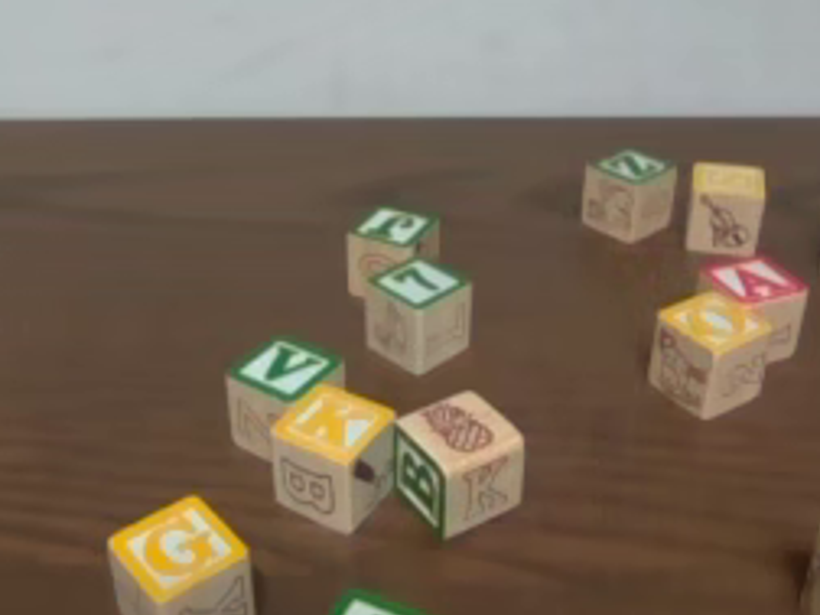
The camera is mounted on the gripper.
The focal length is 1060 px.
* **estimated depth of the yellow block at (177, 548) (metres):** 0.292
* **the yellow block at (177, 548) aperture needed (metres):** 0.028
